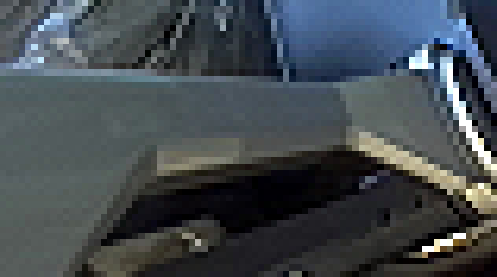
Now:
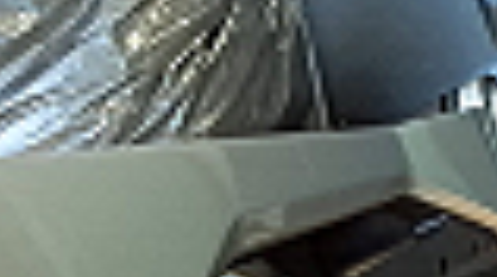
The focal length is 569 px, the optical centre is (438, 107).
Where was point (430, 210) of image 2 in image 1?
[373, 166]
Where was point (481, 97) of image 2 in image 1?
[430, 60]
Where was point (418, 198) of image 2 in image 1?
[361, 153]
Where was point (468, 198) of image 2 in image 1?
[412, 154]
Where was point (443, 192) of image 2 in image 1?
[385, 142]
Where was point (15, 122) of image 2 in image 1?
out of view
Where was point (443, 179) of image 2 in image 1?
[385, 131]
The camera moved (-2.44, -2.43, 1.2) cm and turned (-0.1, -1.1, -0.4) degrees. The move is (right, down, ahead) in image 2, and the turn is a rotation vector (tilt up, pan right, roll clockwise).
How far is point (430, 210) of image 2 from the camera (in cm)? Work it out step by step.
Match in image 1: (373, 166)
Lens distortion: small
Without the rotation = (373, 166) rotated by (0.1, 1.1, 0.4) degrees = (384, 164)
Shift in x = 384 − 430 = -46 px
Pixels from centre = 384 − 438 = -54 px
Depth = (focal length × move right − pixels from centre × move ahead) / shift = (569 × (-2.44) − (-54) × 1.2) / (-46) = (-1388.36 − (-64.8)) / (-46) = -1323.56 / (-46) = 28.8 cm
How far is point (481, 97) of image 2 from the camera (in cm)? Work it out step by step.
Match in image 1: (430, 60)
Lens distortion: small
Without the rotation = (430, 60) rotated by (0.1, 1.1, 0.4) degrees = (441, 59)
Shift in x = 441 − 481 = -40 px
Pixels from centre = 441 − 438 = 3 px
Depth = (focal length × move right − pixels from centre × move ahead) / shift = (569 × (-2.44) − 3 × 1.2) / (-40) = (-1388.36 − 3.6) / (-40) = -1391.96 / (-40) = 34.8 cm
